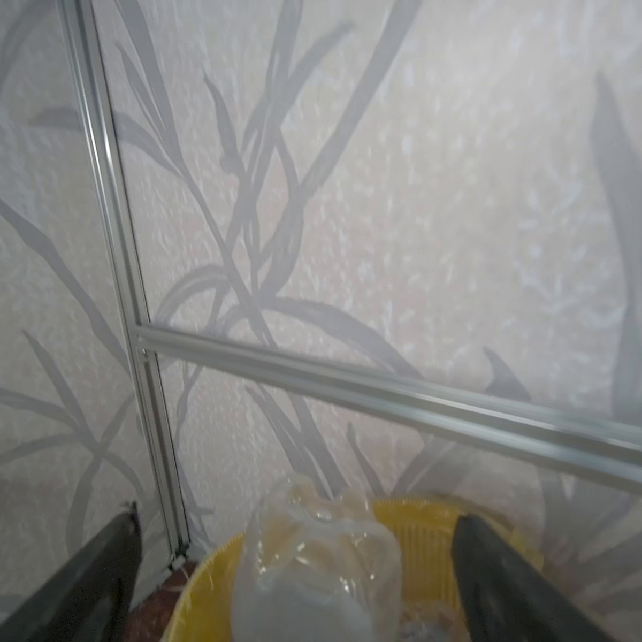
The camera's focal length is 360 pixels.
1. if the hand moves 7.4 inches straight ahead, does it still fall short of the yellow ribbed bin at [420, 520]
(Y/N)
N
2. Compared with the jaws, is the yellow ribbed bin at [420, 520] on the left or the right?
right
